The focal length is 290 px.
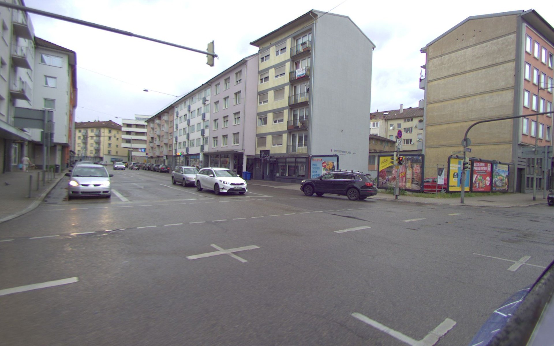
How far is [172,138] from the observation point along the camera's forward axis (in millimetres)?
67586

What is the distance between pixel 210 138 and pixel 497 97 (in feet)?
127

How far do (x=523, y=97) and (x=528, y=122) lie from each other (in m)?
2.89

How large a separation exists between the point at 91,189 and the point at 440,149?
124 feet

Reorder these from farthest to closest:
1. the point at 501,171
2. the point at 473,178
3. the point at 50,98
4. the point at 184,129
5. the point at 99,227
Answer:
the point at 184,129 → the point at 50,98 → the point at 501,171 → the point at 473,178 → the point at 99,227

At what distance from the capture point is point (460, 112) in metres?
34.4

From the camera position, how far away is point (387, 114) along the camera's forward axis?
3098 inches

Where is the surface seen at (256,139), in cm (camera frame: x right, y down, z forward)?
(-230, -395, 3866)

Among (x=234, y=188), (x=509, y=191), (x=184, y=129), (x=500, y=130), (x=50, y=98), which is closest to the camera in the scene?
(x=234, y=188)

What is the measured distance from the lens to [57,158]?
39374 millimetres

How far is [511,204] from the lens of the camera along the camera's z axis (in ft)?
61.5

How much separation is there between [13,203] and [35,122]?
13.2 m

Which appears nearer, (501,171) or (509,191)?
(501,171)

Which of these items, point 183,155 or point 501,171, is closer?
point 501,171

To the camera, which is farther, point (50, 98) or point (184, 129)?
point (184, 129)

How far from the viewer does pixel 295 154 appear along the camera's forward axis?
3266cm

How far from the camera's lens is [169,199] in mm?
13976

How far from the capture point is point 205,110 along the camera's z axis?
50.5 metres

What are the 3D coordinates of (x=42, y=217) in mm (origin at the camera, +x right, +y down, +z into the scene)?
(-7010, 1400, 8702)

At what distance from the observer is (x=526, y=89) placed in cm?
2953

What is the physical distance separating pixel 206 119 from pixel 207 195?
3605cm

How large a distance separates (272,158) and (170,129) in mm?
41810

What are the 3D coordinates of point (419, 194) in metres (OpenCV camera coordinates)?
(11.23, 1.84, 22.01)
